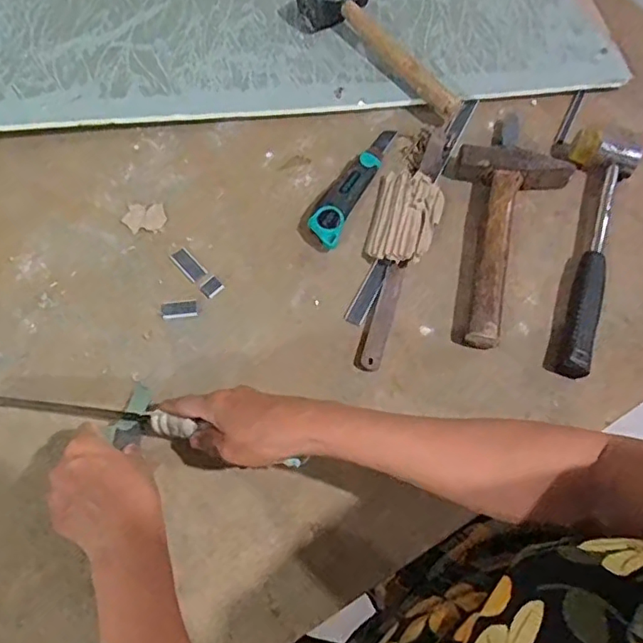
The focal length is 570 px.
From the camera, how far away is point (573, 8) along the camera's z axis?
0.74 meters

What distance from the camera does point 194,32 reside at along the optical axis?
2.342ft

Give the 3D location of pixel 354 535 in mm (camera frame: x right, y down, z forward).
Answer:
(29, 185, 493)

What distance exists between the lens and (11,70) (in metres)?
0.67

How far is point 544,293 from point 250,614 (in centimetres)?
41.8

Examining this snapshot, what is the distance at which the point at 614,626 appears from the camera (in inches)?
9.28

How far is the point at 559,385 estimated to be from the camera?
1.797 feet

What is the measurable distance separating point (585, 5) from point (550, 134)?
21.4cm

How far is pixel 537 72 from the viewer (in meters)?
0.72

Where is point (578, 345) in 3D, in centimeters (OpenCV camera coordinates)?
(24.5, 2.3, 54.4)

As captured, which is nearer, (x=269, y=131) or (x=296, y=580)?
(x=296, y=580)

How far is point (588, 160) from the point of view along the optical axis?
0.65 meters

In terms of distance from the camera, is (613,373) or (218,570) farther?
(613,373)

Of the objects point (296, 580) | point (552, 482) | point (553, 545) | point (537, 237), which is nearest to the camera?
point (553, 545)

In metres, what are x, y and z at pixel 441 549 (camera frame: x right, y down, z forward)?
(0.103, 0.196, 0.493)

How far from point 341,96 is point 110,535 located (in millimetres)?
542

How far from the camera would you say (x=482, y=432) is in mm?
407

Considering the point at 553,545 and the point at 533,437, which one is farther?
the point at 533,437

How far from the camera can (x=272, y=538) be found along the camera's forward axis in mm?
489

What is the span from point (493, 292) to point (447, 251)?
0.08 metres

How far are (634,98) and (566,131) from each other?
134mm

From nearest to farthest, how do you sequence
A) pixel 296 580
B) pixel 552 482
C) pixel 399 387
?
pixel 552 482 < pixel 296 580 < pixel 399 387

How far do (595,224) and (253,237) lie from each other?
0.37 m
